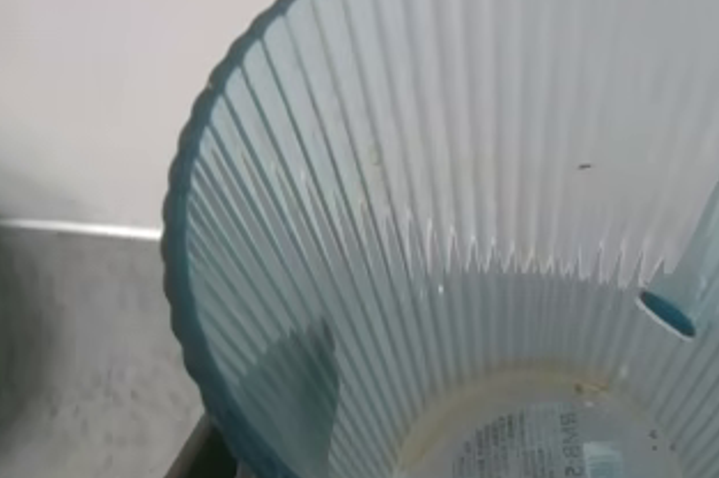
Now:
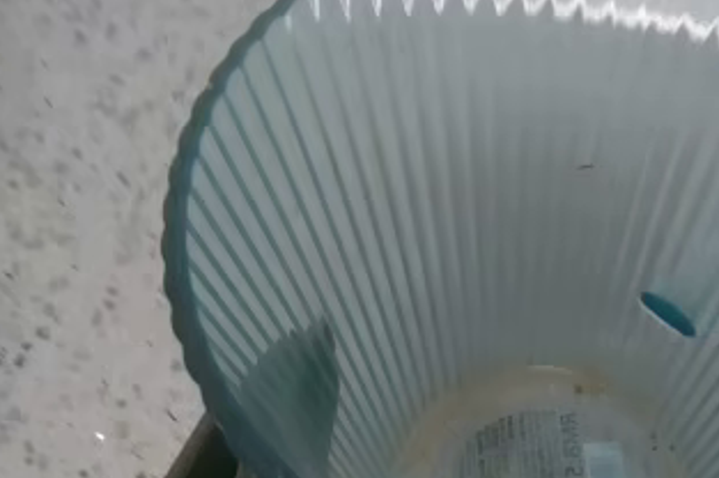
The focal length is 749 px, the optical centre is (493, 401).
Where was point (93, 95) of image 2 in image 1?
[156, 345]
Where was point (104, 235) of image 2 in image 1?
[166, 437]
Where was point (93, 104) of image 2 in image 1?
[156, 351]
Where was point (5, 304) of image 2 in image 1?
out of view
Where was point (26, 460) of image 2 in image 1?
out of view
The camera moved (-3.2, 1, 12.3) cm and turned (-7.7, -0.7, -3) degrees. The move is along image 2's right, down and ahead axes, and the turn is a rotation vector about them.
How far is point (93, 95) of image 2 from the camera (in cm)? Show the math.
Match in image 1: (156, 345)
Lens distortion: small
Corrected for the turn = (156, 345) rotated by (7.7, 0.7, 3) degrees = (166, 225)
Disparity in y = 225 - 95 = 130 px
Pixels from centre = 225 - 401 = -176 px
Depth = (focal length · move down - pixels from centre · move ahead) / disparity = (749 · 1 - (-176) · 12.3) / 130 = (749 - (-2164.8)) / 130 = 2913.8 / 130 = 22.4 cm
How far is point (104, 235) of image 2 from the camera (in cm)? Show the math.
Match in image 1: (166, 437)
Lens distortion: small
Corrected for the turn = (166, 437) rotated by (7.7, 0.7, 3) degrees = (177, 319)
Disparity in y = 319 - 235 = 84 px
Pixels from centre = 319 - 401 = -82 px
Depth = (focal length · move down - pixels from centre · move ahead) / disparity = (749 · 1 - (-82) · 12.3) / 84 = (749 - (-1008.6)) / 84 = 1757.6 / 84 = 20.9 cm
